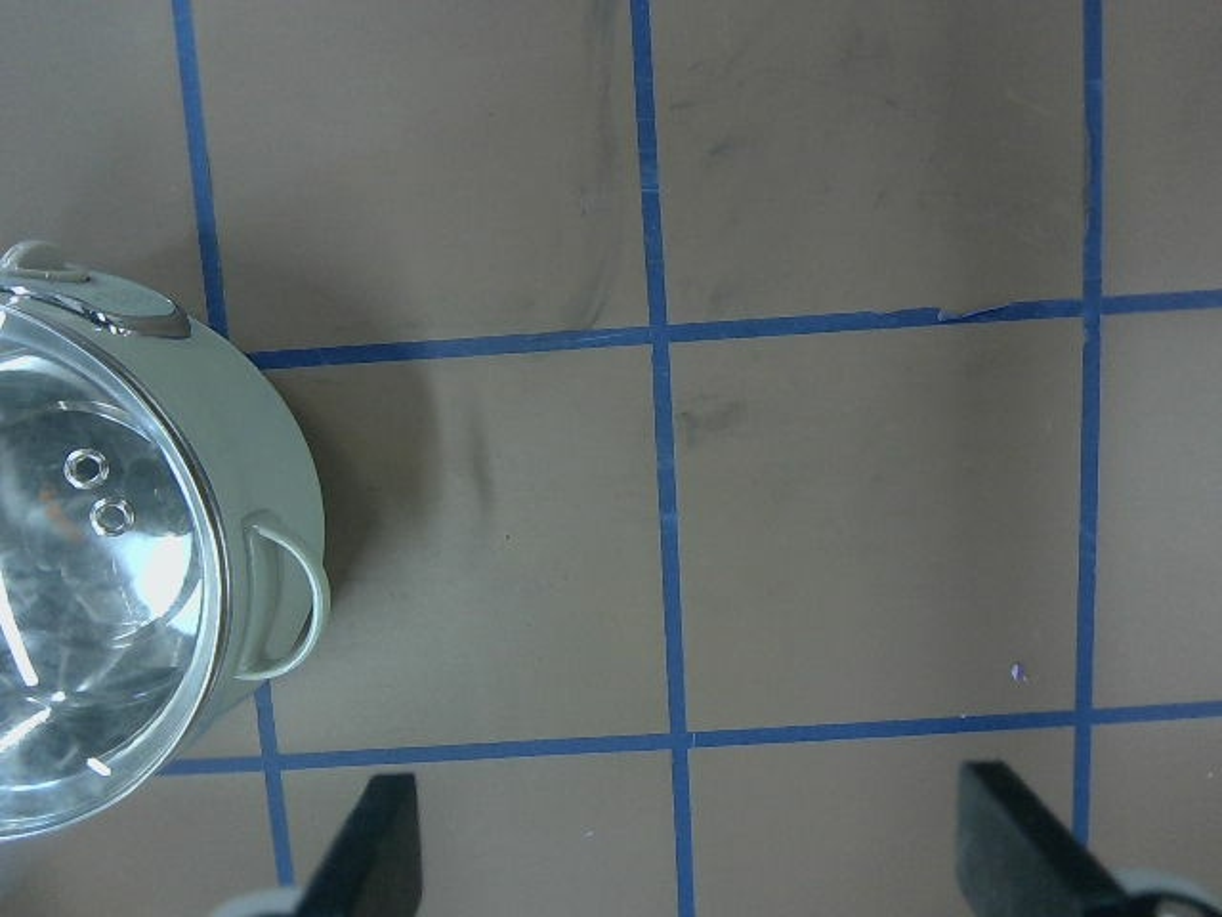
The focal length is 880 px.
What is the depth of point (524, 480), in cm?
49.9
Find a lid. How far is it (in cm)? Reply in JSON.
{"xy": [107, 535], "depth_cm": 44.2}
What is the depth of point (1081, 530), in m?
0.498
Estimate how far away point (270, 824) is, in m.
0.534
